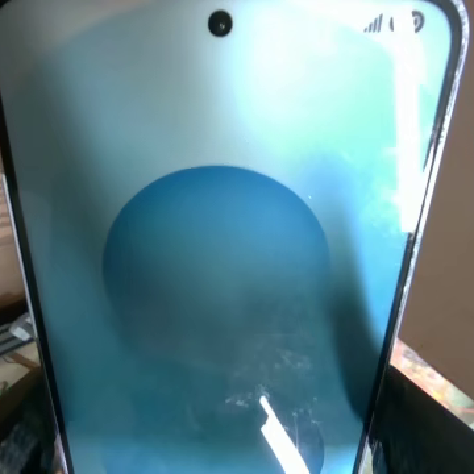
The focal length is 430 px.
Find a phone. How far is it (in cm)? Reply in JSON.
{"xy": [221, 125], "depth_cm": 6.7}
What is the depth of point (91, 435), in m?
0.090
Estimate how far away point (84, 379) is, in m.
0.084
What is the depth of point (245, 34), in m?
0.062
